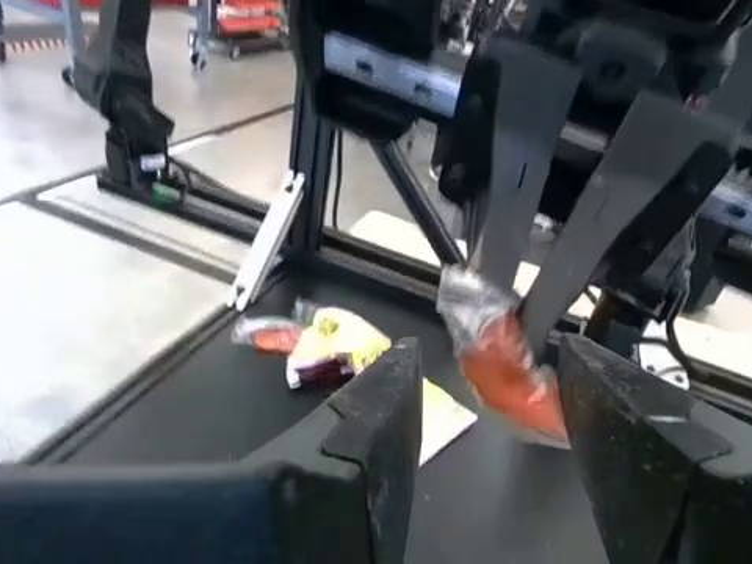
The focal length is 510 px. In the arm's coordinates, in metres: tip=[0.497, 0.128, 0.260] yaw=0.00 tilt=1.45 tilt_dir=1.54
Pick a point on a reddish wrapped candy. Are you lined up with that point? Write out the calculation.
Reddish wrapped candy: at (498, 376)
Spot straight below the gripper: (487, 365)
Offset right in the image ~ 0.003 m
Offset up in the image ~ 0.001 m
Image right, in the arm's axes = (cos(yaw), sin(yaw)) = (cos(0.00), sin(0.00)) = (1.000, 0.000)
Image up, in the arm's axes = (-sin(yaw), cos(yaw)) = (0.000, 1.000)
Move = offset right * image right + offset up * image up = 0.003 * (1.000, 0.000) + 0.001 * (0.000, 1.000) = (0.003, 0.001) m
Target = tip + move = (0.497, 0.128) + (0.003, 0.001) = (0.500, 0.129) m
Length of the move = sqrt(0.003**2 + 0.001**2) = 0.003 m
Lined up (within 0.02 m)? 0.003 < 0.02, so yes
